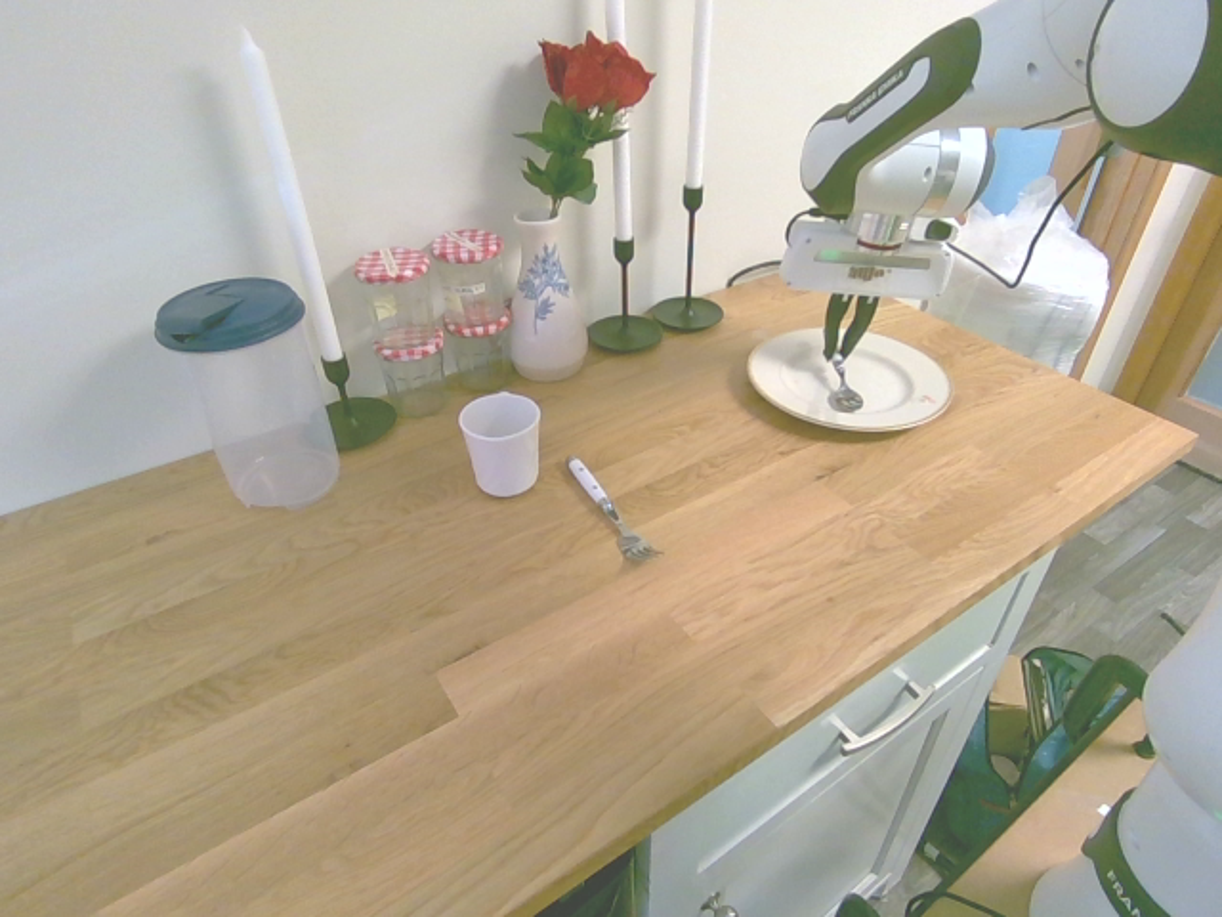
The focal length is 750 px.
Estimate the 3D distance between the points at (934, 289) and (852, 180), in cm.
26.8
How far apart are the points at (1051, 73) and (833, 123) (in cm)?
21.8
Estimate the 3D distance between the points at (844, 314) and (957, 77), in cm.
40.1
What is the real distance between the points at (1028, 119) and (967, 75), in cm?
5.6
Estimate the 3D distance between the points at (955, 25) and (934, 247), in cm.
34.5
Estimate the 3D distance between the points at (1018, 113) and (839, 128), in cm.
17.4
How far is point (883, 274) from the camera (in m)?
0.884
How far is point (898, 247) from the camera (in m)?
0.864
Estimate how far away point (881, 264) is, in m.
0.879
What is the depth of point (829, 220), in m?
0.858
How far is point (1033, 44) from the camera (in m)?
0.497
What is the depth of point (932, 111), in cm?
56.8
